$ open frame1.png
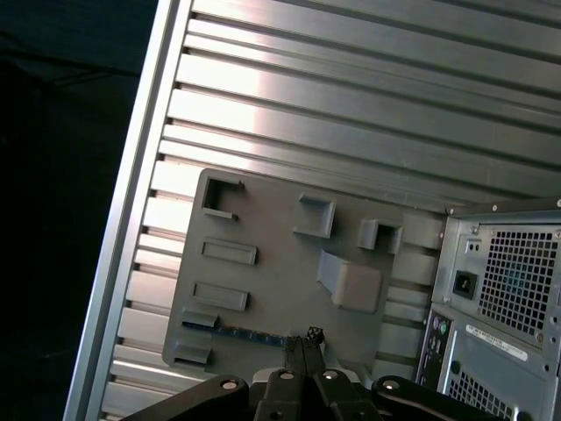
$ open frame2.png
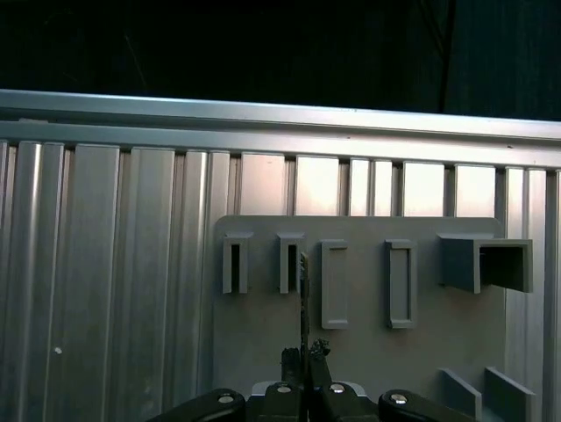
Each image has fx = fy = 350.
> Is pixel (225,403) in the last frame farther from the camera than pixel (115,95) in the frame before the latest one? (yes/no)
no
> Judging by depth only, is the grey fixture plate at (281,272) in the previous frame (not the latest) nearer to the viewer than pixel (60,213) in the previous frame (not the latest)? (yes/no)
yes
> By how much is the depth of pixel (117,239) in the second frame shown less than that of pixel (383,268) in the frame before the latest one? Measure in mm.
121 mm
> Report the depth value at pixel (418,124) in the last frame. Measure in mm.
about 255 mm
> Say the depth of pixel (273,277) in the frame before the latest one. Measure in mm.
about 361 mm
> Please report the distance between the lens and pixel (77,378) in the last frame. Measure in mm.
about 240 mm
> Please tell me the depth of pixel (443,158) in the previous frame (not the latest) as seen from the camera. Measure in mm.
about 375 mm
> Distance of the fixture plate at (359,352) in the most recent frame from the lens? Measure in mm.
about 242 mm
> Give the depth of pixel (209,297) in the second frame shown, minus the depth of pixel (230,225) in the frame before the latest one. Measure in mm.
-117 mm
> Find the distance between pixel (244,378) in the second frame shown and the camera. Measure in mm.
about 239 mm
